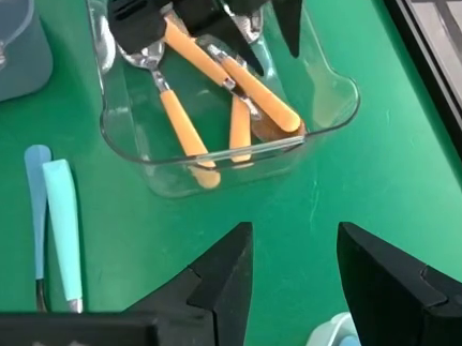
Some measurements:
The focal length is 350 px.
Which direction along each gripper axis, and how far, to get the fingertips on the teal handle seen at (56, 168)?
Left by 7.1 in, down by 1.3 in and forward by 6.5 in.
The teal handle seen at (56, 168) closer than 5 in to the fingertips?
Nope.
